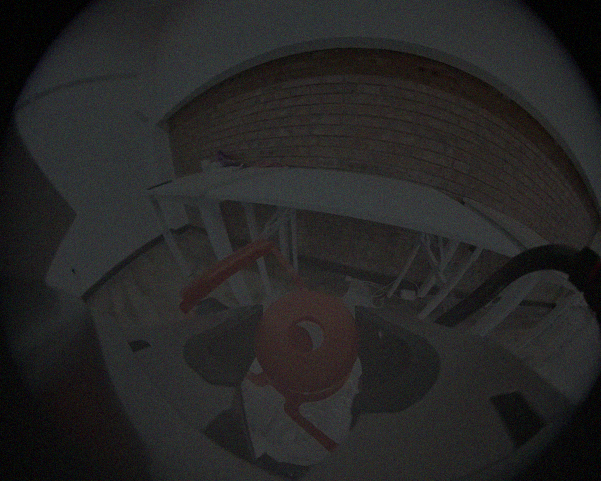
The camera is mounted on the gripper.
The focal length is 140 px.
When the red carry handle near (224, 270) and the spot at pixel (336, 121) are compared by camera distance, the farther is the spot at pixel (336, 121).
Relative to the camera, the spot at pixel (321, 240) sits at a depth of 1006 mm.
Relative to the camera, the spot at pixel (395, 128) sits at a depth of 518 mm.
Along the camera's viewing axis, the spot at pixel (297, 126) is 674 mm out.
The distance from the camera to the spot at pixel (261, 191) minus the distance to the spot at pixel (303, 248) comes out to -780 mm.
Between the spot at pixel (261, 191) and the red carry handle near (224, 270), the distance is 247 mm.
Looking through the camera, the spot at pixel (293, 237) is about 918 mm away.
